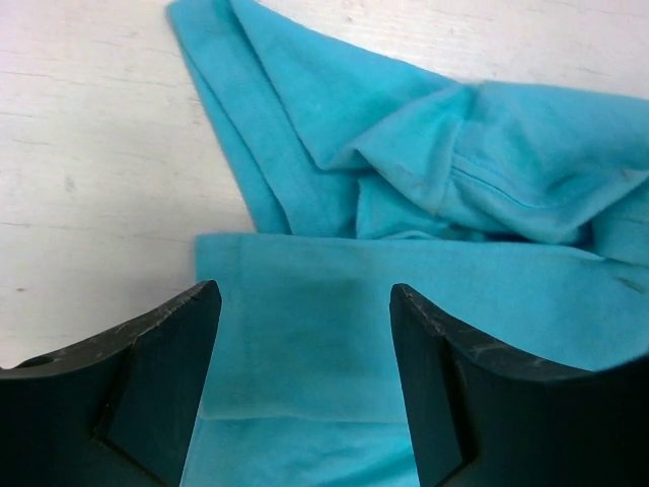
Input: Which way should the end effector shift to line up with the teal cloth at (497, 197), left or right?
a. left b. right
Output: b
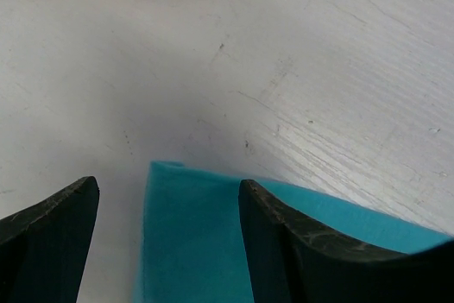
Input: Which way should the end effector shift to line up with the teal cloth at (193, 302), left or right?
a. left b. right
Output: b
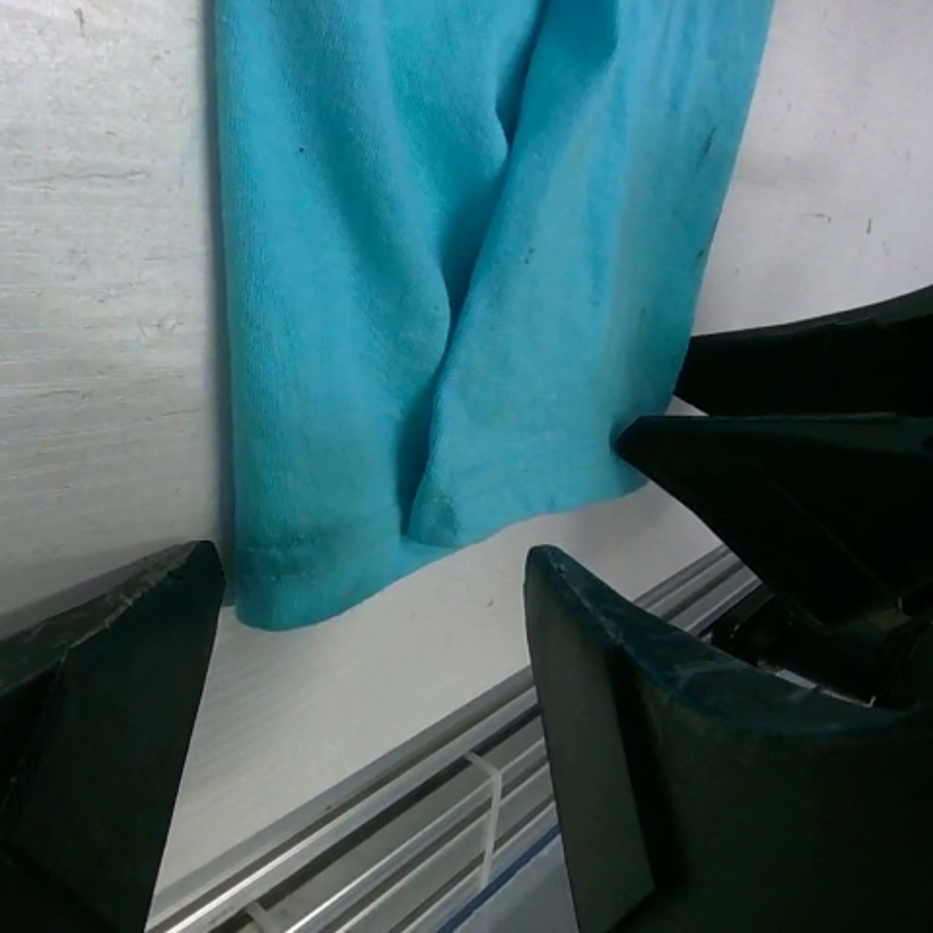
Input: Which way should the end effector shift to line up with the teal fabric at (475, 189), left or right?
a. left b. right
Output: b
